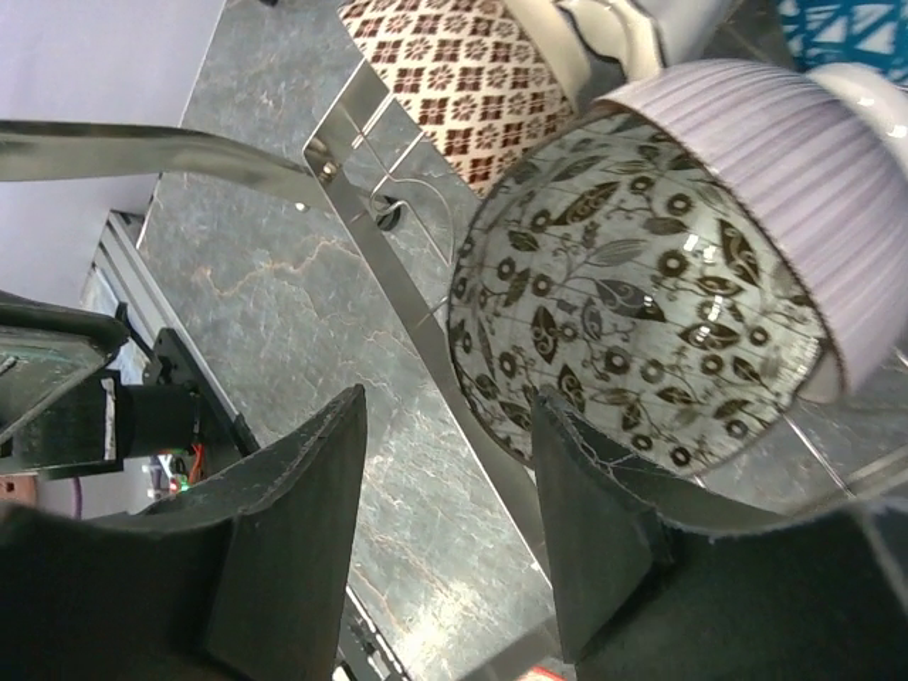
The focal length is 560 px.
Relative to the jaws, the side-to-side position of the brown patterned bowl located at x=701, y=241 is 3.5 in to the right.
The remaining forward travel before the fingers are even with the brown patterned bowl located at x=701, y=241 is 2.7 in.
